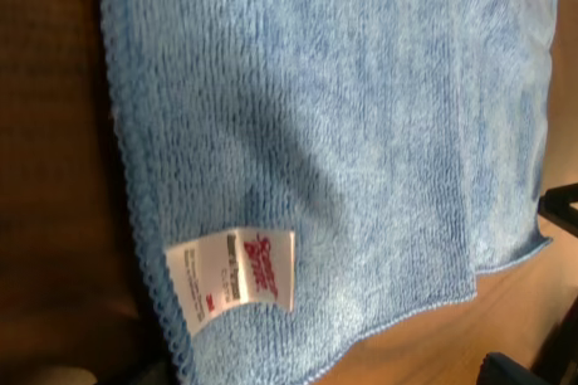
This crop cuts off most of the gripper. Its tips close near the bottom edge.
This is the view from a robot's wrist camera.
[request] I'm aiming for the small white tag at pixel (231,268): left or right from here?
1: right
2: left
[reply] 2: left
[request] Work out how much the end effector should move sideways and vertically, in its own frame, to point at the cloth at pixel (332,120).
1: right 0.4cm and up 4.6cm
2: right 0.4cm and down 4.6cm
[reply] 1: right 0.4cm and up 4.6cm
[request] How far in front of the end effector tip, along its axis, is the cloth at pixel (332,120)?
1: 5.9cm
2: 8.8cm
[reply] 1: 5.9cm
